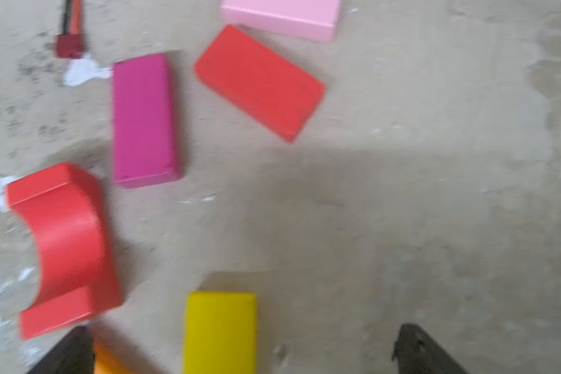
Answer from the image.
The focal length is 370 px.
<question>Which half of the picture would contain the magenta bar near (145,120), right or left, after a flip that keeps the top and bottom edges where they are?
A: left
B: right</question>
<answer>B</answer>
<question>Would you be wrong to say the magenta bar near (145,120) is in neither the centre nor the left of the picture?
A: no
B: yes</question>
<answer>B</answer>
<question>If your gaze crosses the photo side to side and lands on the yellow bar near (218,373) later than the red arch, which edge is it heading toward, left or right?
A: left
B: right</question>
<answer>B</answer>
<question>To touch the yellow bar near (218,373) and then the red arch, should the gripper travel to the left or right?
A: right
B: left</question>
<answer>B</answer>
